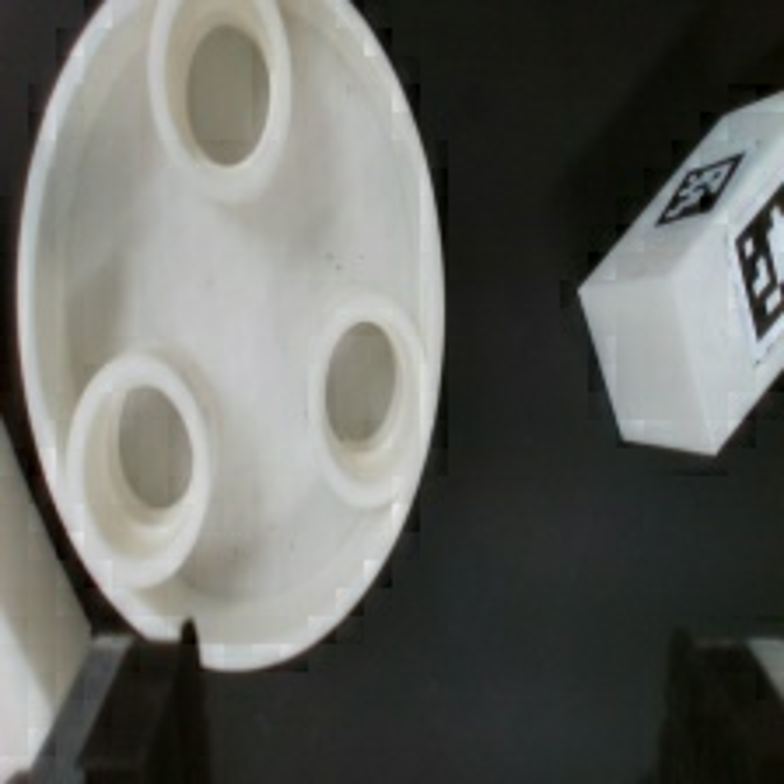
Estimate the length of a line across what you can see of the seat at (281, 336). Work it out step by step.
Physical size ≈ 10.0 cm
Edge pixels: (19, 336), (442, 336)
Size in pixels = 442 - 19 = 423 px
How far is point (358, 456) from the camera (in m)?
0.16
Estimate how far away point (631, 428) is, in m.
0.19
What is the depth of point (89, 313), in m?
0.15
